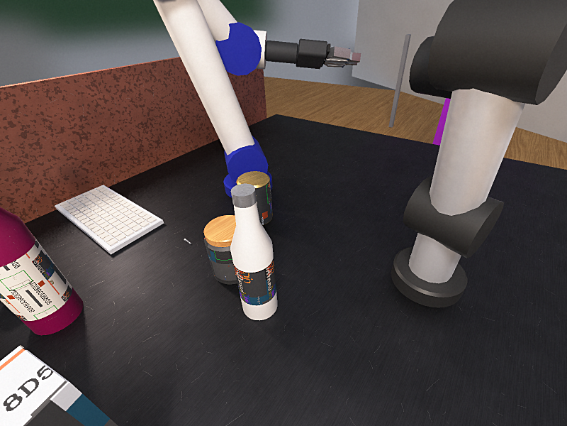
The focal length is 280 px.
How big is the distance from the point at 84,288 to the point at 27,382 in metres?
0.392

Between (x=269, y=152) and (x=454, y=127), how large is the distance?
727 mm

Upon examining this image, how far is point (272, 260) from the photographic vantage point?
0.404 metres

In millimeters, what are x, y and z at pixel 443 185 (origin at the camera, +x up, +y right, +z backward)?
(35, 208, -361)

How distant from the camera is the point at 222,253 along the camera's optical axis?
464 millimetres

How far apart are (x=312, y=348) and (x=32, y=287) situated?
418 millimetres

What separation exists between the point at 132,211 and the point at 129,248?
128 millimetres

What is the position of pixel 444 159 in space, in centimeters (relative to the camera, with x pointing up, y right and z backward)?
(6.6, 19.9, -34.3)

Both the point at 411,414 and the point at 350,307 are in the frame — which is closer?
the point at 411,414

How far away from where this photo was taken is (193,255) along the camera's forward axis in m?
0.582

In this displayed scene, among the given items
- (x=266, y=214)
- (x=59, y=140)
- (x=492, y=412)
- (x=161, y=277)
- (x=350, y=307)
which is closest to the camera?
(x=492, y=412)

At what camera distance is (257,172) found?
63.3 centimetres

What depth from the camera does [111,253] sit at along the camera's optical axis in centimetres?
59.4

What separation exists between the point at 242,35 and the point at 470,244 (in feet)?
1.935

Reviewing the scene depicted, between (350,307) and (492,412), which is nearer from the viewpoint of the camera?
(492,412)

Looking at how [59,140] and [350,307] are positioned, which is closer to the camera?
[350,307]

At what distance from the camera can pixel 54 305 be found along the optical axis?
0.435 metres

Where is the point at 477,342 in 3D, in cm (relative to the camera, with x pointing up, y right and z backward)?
(-19.1, 28.6, -41.0)

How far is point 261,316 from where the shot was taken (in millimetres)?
449

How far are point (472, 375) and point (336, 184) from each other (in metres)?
0.524

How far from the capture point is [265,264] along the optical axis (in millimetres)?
388

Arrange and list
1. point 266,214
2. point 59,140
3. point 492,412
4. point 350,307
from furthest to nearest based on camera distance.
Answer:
1. point 59,140
2. point 266,214
3. point 350,307
4. point 492,412

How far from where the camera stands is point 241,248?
370mm
